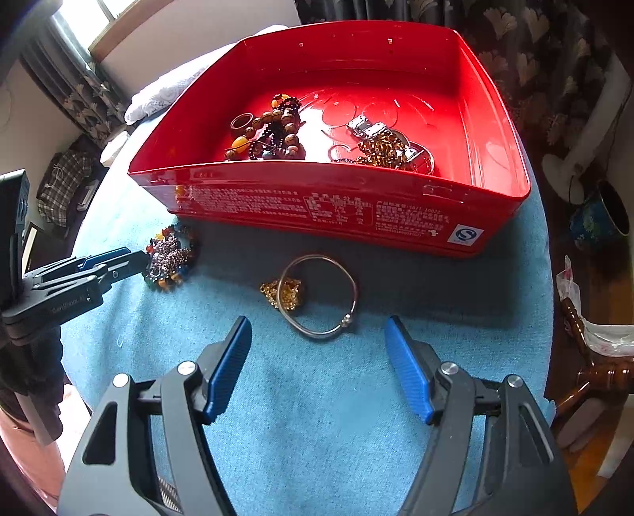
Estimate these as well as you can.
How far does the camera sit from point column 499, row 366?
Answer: ~103 millimetres
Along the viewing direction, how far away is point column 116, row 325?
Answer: ~167 millimetres
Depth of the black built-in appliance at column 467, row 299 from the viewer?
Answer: No black built-in appliance visible
